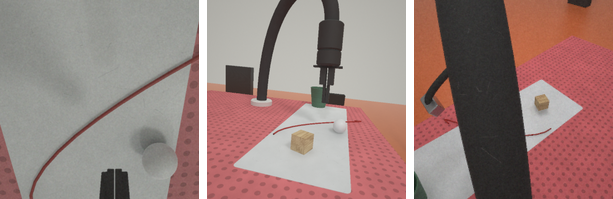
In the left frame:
Could you estimate how far the ball is from the fingertips of the gripper? Give it in m.
0.067 m
